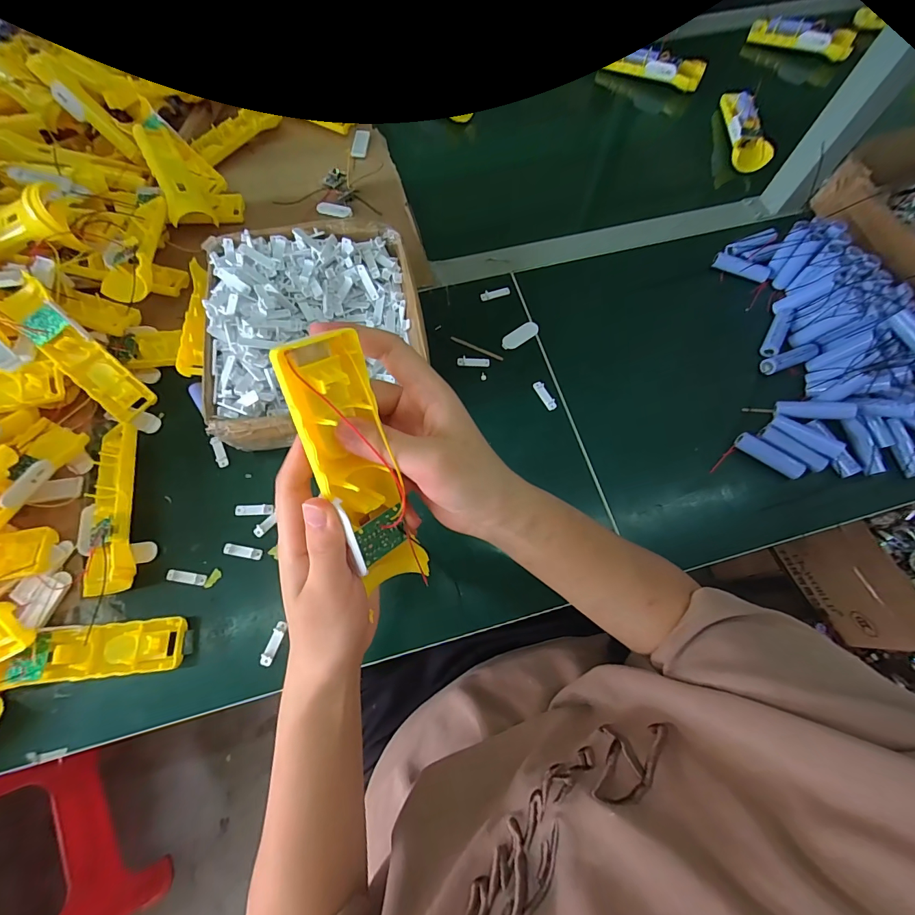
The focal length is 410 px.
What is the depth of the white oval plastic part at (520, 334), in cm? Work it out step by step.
Edge pixels: (502, 348), (538, 325)
Real size ≈ 5.1 cm
Apparent size = √((538 − 502)² + (348 − 325)²) = 43 px
Distance from the camera = focal length × real size ÷ apparent size = 410 × 5.1 ÷ 43 = 48.6 cm
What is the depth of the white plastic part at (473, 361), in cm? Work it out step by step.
Edge pixels: (456, 361), (490, 362)
Real size ≈ 3.9 cm
Apparent size = √((490 − 456)² + (362 − 361)²) = 34 px
Distance from the camera = focal length × real size ÷ apparent size = 410 × 3.9 ÷ 34 = 47.0 cm
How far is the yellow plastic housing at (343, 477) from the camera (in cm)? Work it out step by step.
Edge pixels: (309, 336), (386, 581)
Real size ≈ 14.1 cm
Apparent size = √((386 − 309)² + (581 − 336)²) = 257 px
Distance from the camera = focal length × real size ÷ apparent size = 410 × 14.1 ÷ 257 = 22.5 cm
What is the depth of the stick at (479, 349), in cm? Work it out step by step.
Edge pixels: (450, 337), (503, 360)
Real size ≈ 6.8 cm
Apparent size = √((503 − 450)² + (360 − 337)²) = 58 px
Distance from the camera = focal length × real size ÷ apparent size = 410 × 6.8 ÷ 58 = 48.1 cm
